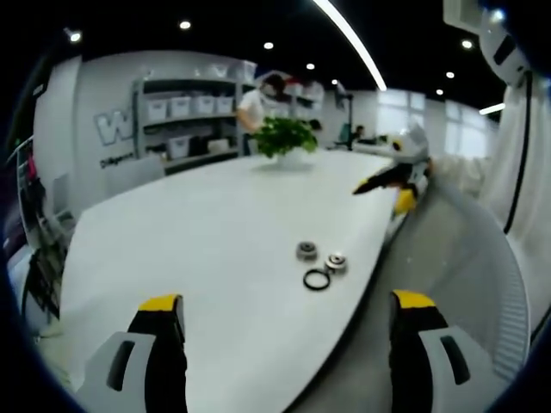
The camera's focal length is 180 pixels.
Between the spot at pixel [157, 229] and the wheels at [306, 250], the one more in the foreground is the wheels at [306, 250].
In this photo, of the spot at pixel [283, 159] and the spot at pixel [206, 132], the more distant one is the spot at pixel [206, 132].
Looking at the spot at pixel [142, 243] and the spot at pixel [381, 103], the one further back is the spot at pixel [381, 103].
The direct distance between the wheels at [306, 250] and the spot at pixel [381, 103] works out to 544.9 cm.
The direct distance between the spot at pixel [206, 132] and the spot at pixel [157, 229] works out to 277.1 cm.
From the viewpoint of this photo, the spot at pixel [190, 255] is 33.8 cm away.
The photo places the spot at pixel [275, 138] at a depth of 92.0 cm.
Taking depth into account, the spot at pixel [190, 255] and the spot at pixel [142, 243] are 16.8 cm apart.
